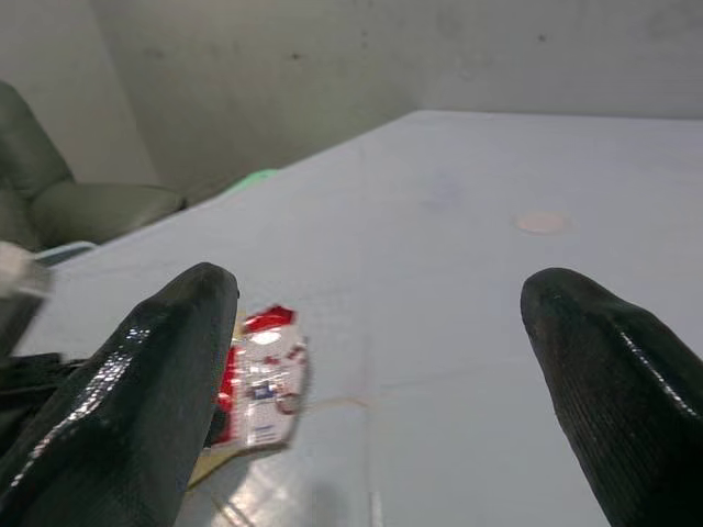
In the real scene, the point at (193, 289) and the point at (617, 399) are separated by 3 inches, point to point.
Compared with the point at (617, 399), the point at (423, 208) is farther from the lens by 17 inches.
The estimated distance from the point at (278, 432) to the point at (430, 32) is 32 inches.
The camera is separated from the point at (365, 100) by 38 inches.
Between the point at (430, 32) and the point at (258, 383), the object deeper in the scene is the point at (430, 32).
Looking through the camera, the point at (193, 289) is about 3 inches away.
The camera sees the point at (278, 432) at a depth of 10 inches.
